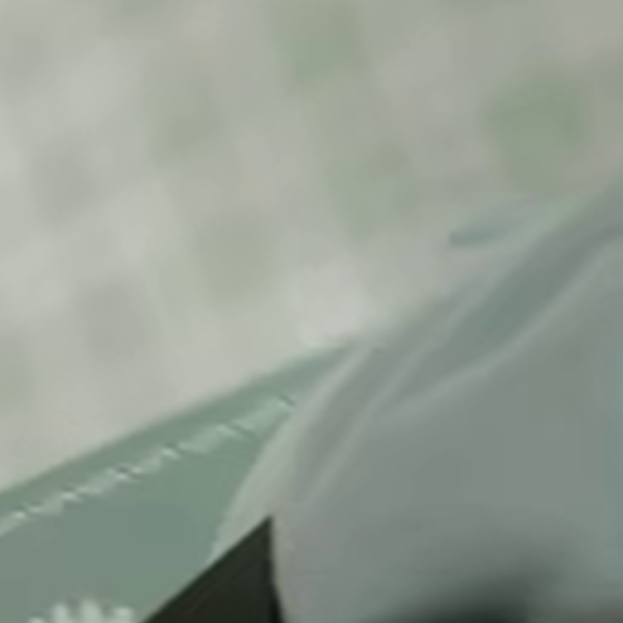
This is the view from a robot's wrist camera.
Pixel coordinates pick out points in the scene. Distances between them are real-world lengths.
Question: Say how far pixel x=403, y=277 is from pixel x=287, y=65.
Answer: ~12.2 cm

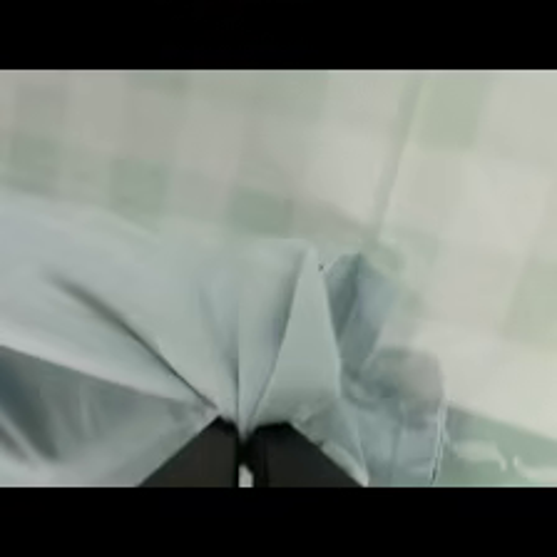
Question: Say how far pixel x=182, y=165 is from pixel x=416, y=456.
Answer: ~21.0 cm

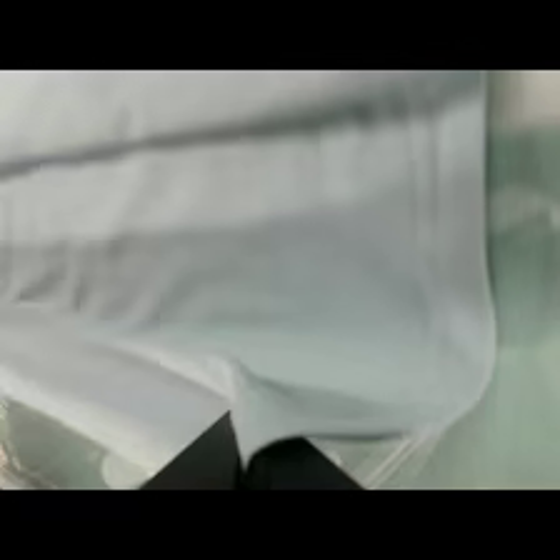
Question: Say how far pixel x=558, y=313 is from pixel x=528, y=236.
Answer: ~2.4 cm

